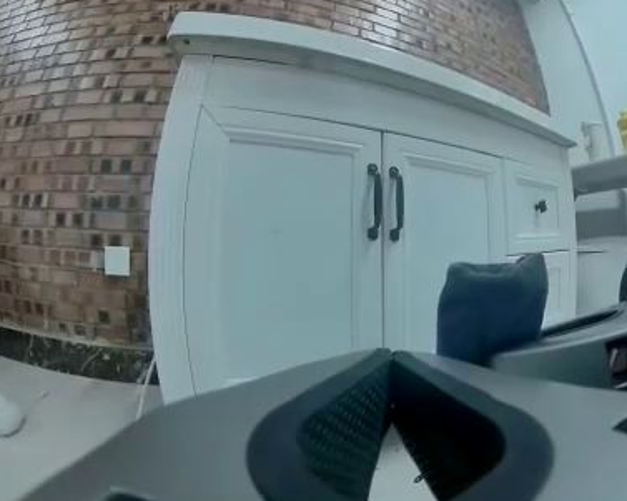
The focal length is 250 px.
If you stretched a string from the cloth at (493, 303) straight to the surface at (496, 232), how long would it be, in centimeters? 42.8cm
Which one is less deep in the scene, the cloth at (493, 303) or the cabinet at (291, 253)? The cloth
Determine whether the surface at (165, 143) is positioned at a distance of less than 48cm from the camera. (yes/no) Yes
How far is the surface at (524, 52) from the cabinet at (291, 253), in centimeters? 212.6cm
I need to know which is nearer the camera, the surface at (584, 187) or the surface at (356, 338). The surface at (356, 338)
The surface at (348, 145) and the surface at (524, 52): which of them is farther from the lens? The surface at (524, 52)
